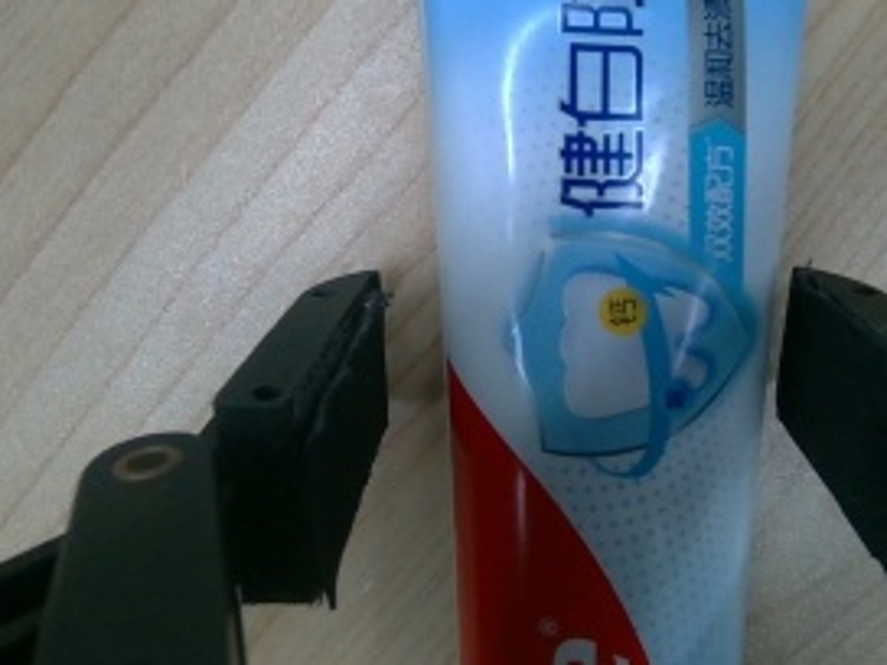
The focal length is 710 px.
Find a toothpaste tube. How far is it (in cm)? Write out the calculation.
Pixel: (604, 216)
Edge pixels: (441, 280), (781, 280)
Apparent size = 781 - 441 = 340 px
Actual size: about 4.3 cm
Distance from the camera = focal length * actual size / apparent size = 710 * 4.3 / 340 = 9.0 cm
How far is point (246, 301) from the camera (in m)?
0.11
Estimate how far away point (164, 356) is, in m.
0.11
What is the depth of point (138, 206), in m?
0.11
